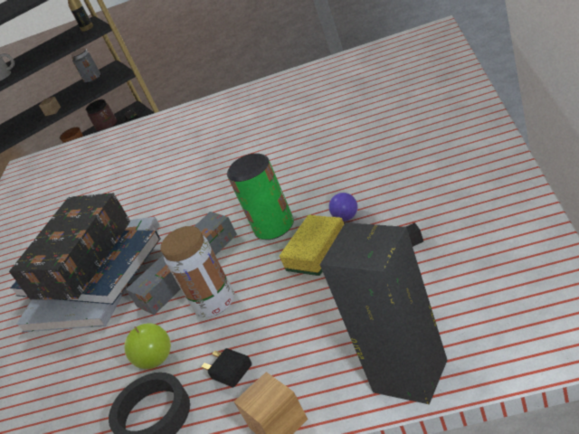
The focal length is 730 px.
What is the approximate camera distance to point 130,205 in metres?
1.334

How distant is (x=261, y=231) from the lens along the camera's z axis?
1.100 m

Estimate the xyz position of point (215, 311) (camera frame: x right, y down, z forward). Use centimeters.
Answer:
(-10.2, 13.1, 100.8)

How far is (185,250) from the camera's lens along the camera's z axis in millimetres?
947

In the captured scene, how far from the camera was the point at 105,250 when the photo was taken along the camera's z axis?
115.4cm

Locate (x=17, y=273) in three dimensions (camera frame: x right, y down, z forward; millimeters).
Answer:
(-409, 85, 1095)

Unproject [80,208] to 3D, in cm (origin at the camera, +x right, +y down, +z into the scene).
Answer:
(-33.8, -1.4, 117.7)

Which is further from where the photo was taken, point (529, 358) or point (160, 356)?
point (160, 356)

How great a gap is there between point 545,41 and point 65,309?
917mm

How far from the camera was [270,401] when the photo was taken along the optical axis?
31.44 inches

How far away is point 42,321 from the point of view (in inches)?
43.79

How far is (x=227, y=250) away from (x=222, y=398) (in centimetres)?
29.1

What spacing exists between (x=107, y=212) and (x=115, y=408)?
362mm

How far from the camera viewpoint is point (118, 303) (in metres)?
1.115

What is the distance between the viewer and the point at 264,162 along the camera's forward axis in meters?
1.054

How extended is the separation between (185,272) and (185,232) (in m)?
0.054

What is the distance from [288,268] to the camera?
3.391 ft

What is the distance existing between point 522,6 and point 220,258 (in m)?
0.747

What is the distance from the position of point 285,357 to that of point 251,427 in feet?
0.366
